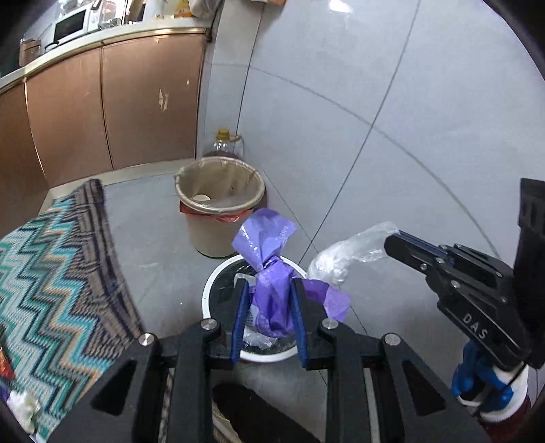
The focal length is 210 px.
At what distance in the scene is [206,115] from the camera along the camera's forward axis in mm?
706

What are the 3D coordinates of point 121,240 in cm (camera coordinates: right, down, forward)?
(-60.0, 4.4, 69.3)

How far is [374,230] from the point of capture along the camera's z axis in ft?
0.497

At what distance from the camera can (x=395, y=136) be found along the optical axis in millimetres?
246

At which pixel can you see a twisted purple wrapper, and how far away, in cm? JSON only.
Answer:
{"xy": [269, 273], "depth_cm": 11.8}

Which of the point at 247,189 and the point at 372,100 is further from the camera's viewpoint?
the point at 247,189

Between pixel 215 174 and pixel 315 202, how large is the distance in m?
0.418

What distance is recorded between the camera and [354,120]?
30.7 cm

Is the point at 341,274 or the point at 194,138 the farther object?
the point at 194,138

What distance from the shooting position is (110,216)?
747 millimetres

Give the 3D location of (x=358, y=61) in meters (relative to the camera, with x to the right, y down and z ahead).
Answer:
(0.154, -0.289, 0.250)

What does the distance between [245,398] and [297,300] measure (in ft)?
1.318

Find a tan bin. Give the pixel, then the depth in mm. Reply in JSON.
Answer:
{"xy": [219, 204], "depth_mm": 548}

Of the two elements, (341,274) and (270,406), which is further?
(270,406)

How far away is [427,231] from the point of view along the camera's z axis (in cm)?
23.2

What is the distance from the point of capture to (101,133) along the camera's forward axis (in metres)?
0.649

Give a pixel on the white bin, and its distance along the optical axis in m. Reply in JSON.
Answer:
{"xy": [218, 286], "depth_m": 0.435}

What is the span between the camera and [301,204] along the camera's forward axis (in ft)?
1.664

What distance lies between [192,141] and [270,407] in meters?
1.090

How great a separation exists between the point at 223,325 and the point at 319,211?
39.9 centimetres
